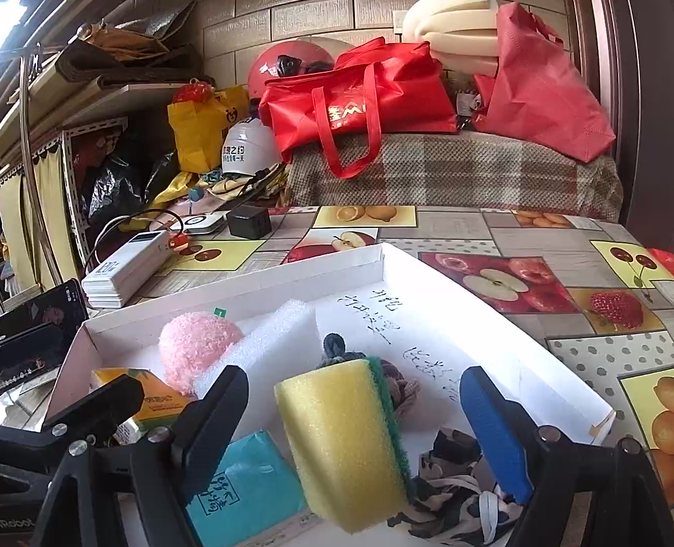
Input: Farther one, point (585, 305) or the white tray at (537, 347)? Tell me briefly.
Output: Farther: point (585, 305)
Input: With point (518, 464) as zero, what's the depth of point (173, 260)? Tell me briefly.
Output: Point (173, 260) is 36.0 centimeters farther back.
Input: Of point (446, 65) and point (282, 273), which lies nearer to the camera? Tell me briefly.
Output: Pretty sure it's point (282, 273).
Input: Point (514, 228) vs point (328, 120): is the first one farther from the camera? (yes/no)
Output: No
